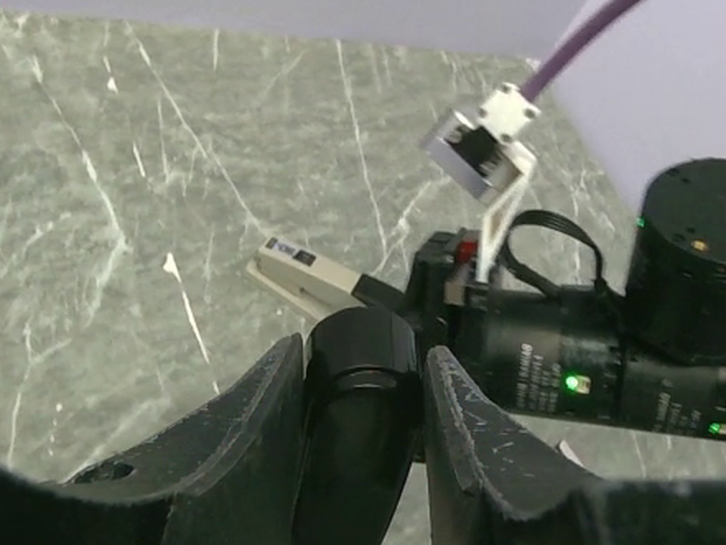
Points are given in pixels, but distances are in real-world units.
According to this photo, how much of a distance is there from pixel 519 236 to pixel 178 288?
1.242 feet

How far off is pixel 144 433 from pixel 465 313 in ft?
0.864

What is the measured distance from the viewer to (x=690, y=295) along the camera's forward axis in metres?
0.211

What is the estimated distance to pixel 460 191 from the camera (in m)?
0.704

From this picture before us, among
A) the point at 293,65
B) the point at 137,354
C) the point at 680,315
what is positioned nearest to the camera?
the point at 680,315

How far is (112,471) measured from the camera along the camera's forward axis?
75 millimetres

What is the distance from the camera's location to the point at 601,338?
0.263 meters

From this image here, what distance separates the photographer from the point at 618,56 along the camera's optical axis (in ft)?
2.819

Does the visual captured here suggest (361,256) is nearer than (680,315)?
No

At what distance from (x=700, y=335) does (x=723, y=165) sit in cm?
6.1

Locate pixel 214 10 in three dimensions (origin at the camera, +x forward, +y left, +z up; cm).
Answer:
(67.4, 15.2, 27.0)

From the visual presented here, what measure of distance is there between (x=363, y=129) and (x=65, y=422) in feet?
1.383

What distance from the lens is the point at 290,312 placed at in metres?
0.526

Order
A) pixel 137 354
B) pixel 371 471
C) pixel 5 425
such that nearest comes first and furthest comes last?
pixel 371 471, pixel 5 425, pixel 137 354

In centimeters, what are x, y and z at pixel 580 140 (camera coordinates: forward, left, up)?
(87.8, -30.1, 18.2)

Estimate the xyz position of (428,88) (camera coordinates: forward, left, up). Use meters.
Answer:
(0.793, -0.082, 0.227)

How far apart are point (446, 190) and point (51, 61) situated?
394mm

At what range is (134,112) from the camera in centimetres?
57.8

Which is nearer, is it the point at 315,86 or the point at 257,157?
the point at 257,157

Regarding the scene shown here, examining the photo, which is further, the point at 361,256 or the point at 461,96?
the point at 461,96

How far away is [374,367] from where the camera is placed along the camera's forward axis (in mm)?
126

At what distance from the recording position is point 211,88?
0.636 metres

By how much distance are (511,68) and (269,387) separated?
88.6 cm
